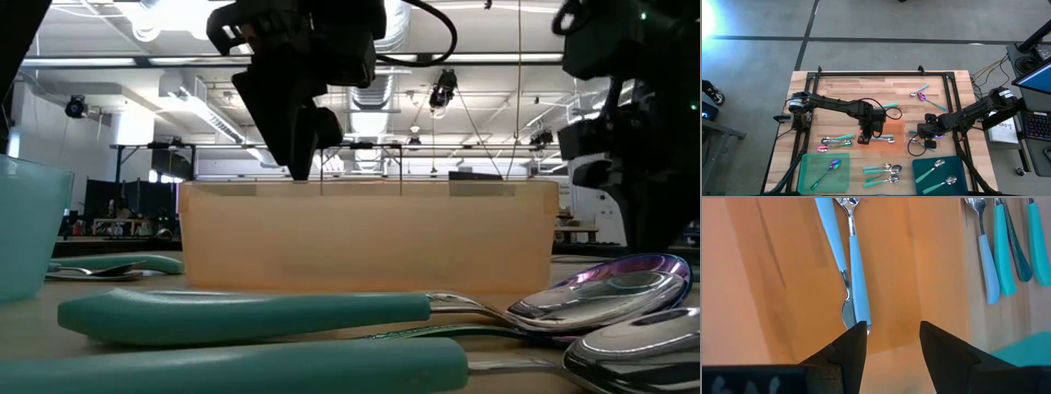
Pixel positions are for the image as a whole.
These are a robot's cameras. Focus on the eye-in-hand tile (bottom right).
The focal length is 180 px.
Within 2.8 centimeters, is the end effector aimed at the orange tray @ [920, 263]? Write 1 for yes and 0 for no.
0
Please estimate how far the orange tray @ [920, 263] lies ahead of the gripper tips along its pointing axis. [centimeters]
10.5
